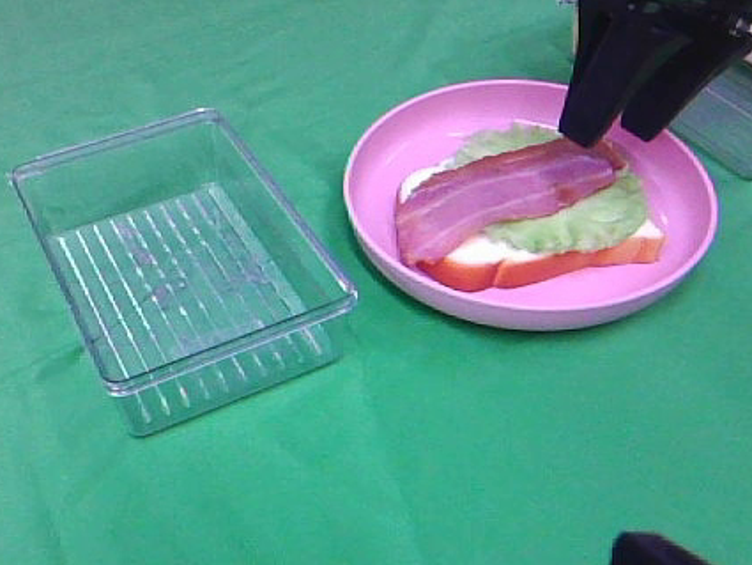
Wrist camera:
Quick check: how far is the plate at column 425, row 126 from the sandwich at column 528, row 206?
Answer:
11.0cm
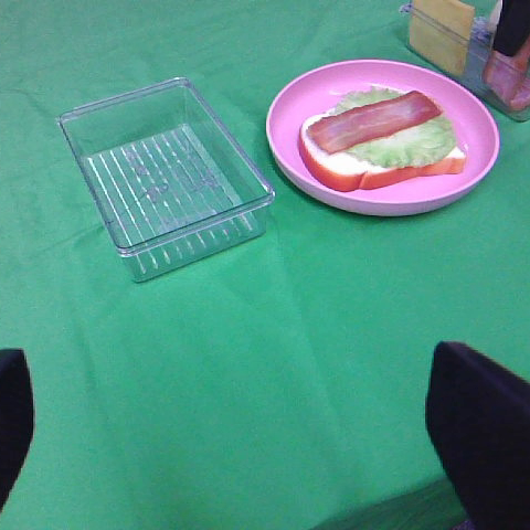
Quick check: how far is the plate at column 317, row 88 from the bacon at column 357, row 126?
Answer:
8.8cm
